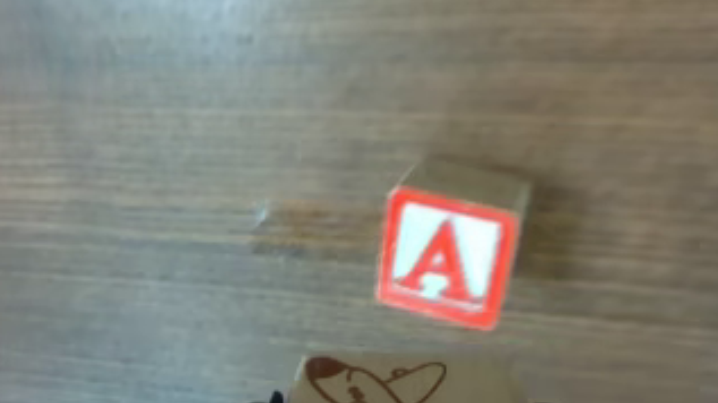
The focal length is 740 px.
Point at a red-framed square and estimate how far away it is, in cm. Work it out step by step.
Pixel: (397, 297)
Edge pixels: (384, 244), (510, 274)
Size in the image = sqrt((510 - 384)**2 + (274 - 244)**2) = 130 px
Actual size ~ 3.0 cm
Depth = focal length * actual size / size in the image = 740 * 3.0 / 130 = 17.1 cm
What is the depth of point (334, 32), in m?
0.193
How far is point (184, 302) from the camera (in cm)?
22.8
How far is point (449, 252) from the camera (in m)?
0.169
